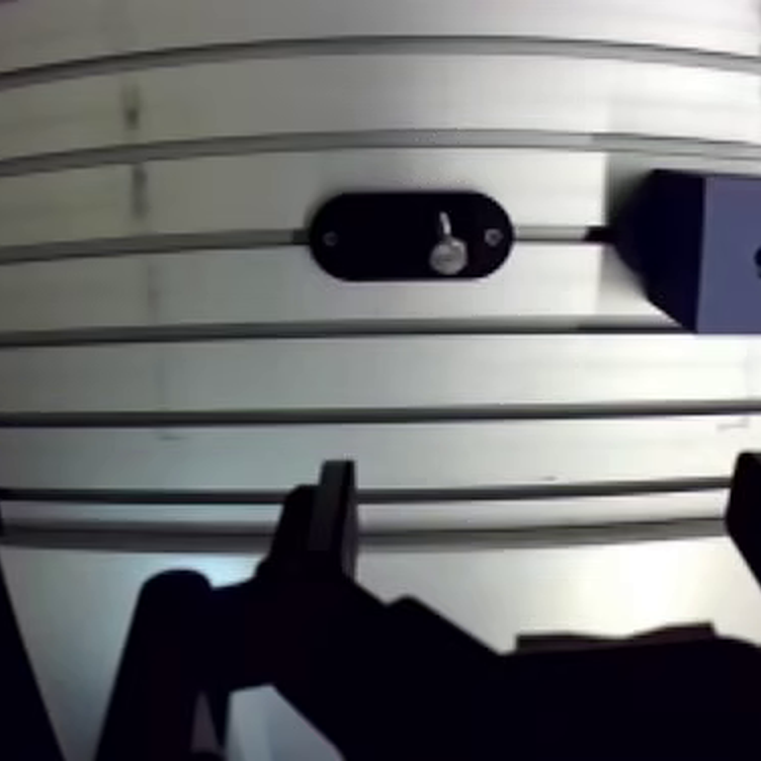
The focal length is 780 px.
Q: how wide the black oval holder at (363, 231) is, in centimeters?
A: That'd be about 4.6 cm.
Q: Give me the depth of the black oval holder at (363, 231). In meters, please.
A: Maybe 0.389 m.
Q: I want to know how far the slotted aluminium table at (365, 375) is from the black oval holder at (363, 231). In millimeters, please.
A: Straight line: 81 mm.
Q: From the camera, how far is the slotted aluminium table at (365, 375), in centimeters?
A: Looks like 42.4 cm.
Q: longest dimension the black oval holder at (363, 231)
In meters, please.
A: It's about 0.107 m long.
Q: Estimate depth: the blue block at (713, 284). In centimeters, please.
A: I'd say 34.0 cm.
